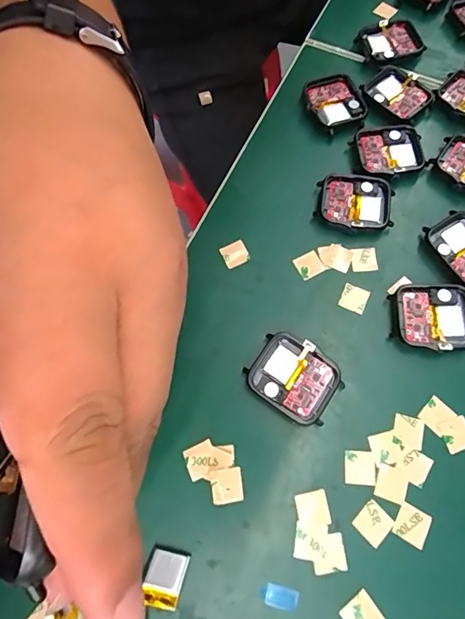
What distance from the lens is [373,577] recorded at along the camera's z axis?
220 mm

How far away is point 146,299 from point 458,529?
20.3 cm

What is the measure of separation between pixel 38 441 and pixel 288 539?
0.561ft

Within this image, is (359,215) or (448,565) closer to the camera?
(448,565)

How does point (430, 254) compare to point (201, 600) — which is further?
point (430, 254)

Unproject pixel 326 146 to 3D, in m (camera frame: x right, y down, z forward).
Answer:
(0.066, -0.114, 0.291)

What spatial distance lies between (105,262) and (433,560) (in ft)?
0.707

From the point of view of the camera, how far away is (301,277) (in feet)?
0.874

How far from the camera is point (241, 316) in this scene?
26.1 centimetres

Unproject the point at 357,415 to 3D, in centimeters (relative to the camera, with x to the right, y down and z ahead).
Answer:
(6.8, 5.6, 24.1)

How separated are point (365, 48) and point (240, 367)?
25.2cm

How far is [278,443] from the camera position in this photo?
24.0 centimetres

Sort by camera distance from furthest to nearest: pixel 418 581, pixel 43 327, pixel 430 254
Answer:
pixel 430 254 → pixel 418 581 → pixel 43 327

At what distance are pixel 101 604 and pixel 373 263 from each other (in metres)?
0.216

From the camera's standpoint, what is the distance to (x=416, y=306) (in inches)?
9.72

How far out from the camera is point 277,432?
0.794 feet

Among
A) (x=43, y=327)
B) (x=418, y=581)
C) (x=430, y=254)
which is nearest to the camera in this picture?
(x=43, y=327)

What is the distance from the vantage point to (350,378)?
9.71 inches

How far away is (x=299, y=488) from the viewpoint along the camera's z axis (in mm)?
233

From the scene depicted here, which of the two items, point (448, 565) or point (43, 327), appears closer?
point (43, 327)

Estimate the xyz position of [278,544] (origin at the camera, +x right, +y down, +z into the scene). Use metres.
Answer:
(0.023, 0.112, 0.228)

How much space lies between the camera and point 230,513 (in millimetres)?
232

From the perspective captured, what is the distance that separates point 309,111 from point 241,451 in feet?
0.728
